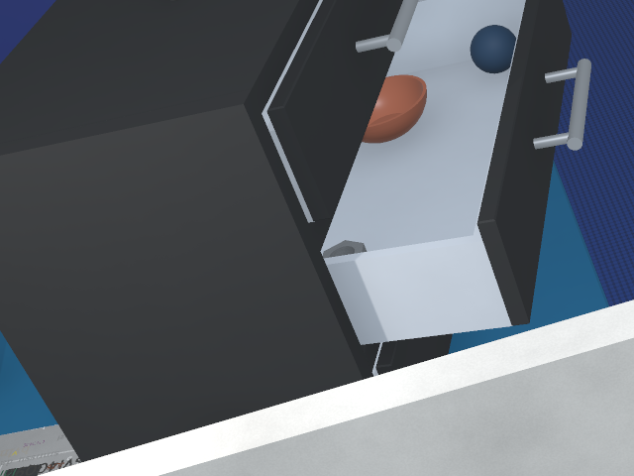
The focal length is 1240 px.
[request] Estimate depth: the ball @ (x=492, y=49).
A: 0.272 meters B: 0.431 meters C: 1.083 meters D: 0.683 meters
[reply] C
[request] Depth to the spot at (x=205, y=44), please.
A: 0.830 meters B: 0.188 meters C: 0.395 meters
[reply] A
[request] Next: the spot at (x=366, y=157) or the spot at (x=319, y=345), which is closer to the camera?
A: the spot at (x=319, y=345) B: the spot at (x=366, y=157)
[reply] A
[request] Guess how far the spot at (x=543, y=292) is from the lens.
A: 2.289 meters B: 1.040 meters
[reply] B
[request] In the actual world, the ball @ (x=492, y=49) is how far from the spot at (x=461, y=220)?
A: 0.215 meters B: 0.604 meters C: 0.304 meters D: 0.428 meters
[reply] A
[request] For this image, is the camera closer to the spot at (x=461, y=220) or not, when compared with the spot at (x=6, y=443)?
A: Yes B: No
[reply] A
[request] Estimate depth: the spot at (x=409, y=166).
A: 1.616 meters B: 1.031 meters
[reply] B
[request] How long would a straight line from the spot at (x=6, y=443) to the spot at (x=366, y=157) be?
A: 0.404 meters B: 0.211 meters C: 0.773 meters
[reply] A
